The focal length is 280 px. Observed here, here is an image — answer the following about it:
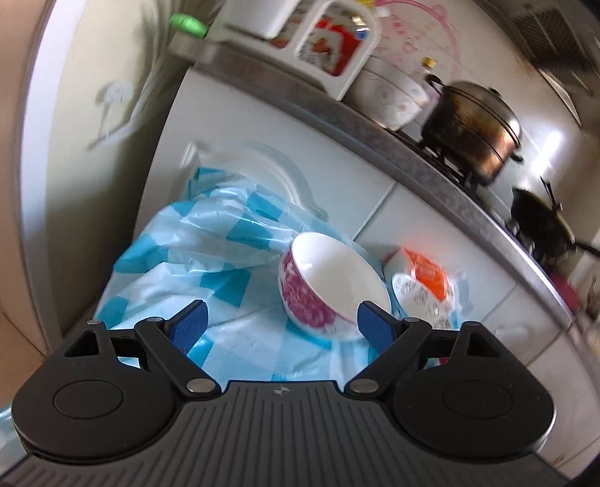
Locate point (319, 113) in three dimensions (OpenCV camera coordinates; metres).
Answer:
(0.049, -0.174, 0.367)

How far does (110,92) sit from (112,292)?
0.359m

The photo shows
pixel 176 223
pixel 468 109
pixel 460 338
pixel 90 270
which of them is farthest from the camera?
pixel 90 270

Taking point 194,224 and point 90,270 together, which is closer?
point 194,224

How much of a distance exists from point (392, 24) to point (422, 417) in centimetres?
100.3

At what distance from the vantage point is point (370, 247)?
1.553ft

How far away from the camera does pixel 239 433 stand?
0.045 metres

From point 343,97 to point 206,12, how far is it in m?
0.317

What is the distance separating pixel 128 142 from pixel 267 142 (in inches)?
11.41

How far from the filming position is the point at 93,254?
54.9cm

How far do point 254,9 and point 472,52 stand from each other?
2.757 ft

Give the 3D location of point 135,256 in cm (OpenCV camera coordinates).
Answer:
(-12.6, 1.7, 21.1)

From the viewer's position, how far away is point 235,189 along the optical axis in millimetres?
393

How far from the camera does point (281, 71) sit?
34.6 centimetres

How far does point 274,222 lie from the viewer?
0.373 metres

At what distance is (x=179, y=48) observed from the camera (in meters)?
0.339

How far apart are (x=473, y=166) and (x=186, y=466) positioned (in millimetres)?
681

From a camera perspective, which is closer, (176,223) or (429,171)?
(176,223)

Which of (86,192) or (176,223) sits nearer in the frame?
(176,223)

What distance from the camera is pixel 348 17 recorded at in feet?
1.018

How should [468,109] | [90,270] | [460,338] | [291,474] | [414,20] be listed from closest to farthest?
[291,474] → [460,338] → [468,109] → [90,270] → [414,20]

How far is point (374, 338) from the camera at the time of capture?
11.6 centimetres

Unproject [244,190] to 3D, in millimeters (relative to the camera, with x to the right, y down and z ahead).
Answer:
(-61, -68, 408)
